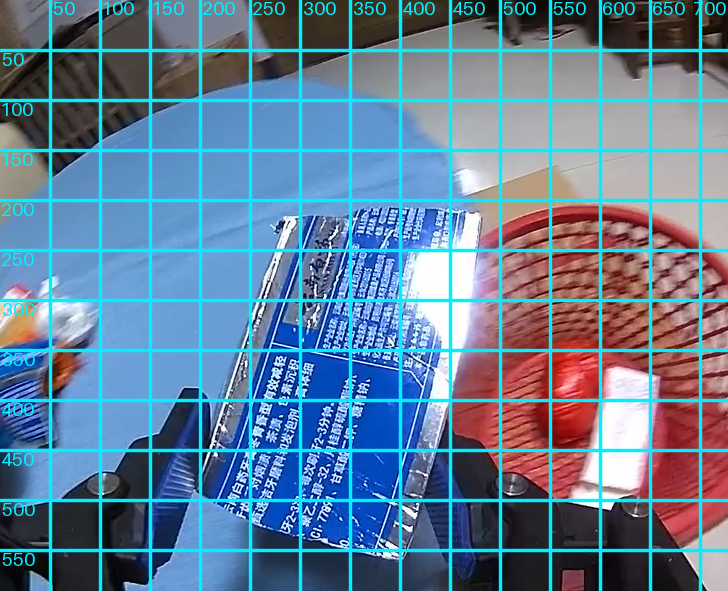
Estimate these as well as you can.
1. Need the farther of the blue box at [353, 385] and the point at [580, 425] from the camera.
the point at [580, 425]
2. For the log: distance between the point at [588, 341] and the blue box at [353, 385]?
33.9 cm
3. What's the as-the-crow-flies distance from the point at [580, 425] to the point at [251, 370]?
29.6 cm
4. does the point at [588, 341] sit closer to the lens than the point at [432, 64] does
yes
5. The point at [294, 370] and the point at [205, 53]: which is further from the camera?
the point at [205, 53]
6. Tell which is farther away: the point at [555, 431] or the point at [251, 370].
the point at [555, 431]
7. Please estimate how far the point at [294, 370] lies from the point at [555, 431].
28.2 cm
